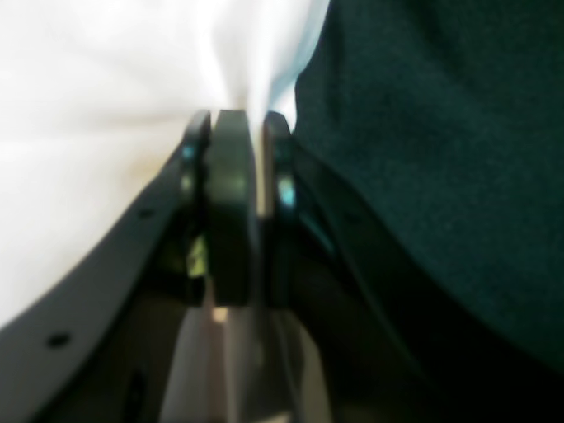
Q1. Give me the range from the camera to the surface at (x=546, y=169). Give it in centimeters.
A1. Its depth is about 11.9 cm.

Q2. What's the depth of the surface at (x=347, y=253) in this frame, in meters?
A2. It's roughly 0.073 m from the lens.

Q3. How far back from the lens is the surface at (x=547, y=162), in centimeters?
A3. It's roughly 11.9 cm from the lens.

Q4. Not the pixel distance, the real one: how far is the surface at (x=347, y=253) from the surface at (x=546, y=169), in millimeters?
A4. About 74 mm.

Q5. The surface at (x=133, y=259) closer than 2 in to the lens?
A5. no

